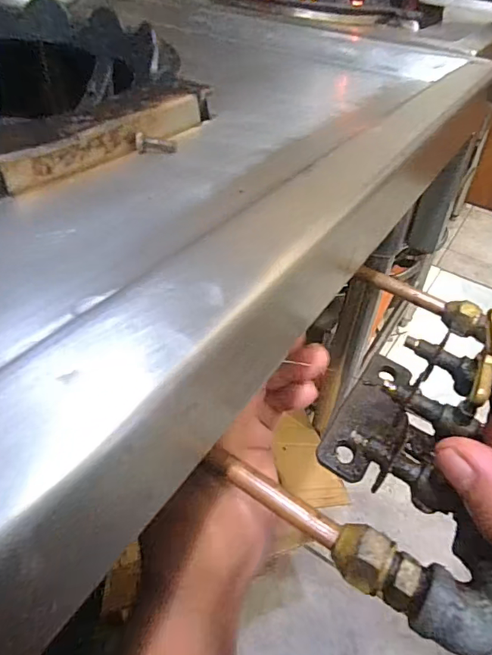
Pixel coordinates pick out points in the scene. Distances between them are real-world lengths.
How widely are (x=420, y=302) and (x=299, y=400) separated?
0.316 feet

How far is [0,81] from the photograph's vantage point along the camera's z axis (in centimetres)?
41.2

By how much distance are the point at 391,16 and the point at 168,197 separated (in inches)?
23.06

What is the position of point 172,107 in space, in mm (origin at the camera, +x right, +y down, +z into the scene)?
(-39, -120, 240)

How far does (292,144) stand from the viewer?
237 mm

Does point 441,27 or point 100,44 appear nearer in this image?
point 100,44

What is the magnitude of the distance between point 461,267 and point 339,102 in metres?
1.426

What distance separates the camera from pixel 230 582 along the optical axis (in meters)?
0.211

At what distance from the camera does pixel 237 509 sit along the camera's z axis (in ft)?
0.627

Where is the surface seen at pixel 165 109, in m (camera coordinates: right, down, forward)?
(-0.042, -0.118, 0.237)

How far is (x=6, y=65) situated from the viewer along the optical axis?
0.410m

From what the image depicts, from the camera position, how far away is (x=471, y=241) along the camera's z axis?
1.679m

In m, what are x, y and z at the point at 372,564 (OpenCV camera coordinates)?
(0.042, 0.077, 0.151)

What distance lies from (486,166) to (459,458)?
7.010 ft

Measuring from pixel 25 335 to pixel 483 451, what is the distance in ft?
0.621

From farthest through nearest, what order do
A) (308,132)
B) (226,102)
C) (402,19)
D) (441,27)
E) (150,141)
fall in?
(441,27)
(402,19)
(226,102)
(308,132)
(150,141)

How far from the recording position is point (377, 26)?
0.589 meters

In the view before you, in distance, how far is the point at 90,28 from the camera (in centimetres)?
38.0

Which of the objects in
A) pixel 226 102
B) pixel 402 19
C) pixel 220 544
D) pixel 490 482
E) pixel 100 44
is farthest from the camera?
pixel 402 19

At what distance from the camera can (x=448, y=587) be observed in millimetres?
146

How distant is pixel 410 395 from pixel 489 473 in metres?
0.063

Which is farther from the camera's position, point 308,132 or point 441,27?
point 441,27

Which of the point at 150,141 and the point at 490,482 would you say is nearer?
the point at 490,482
